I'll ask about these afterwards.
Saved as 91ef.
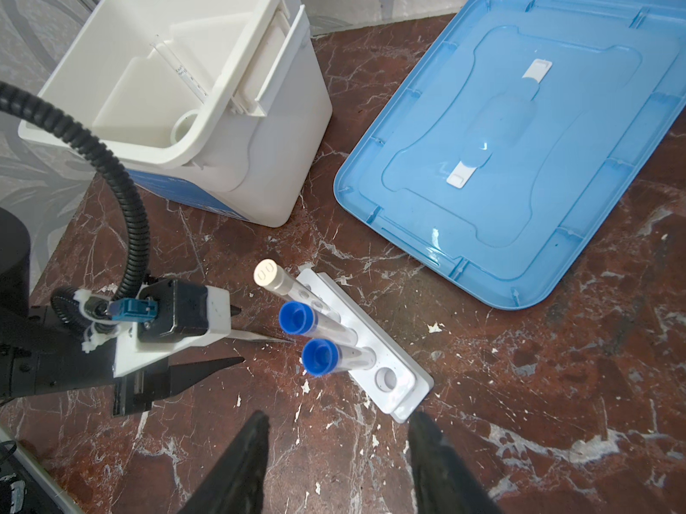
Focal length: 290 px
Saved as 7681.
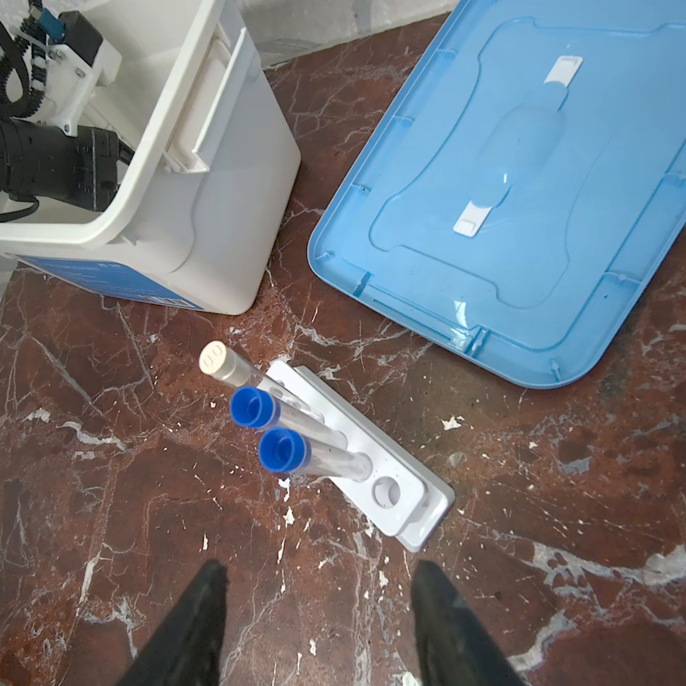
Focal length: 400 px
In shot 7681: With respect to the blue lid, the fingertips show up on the left side of the frame.
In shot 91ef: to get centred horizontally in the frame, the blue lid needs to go left.
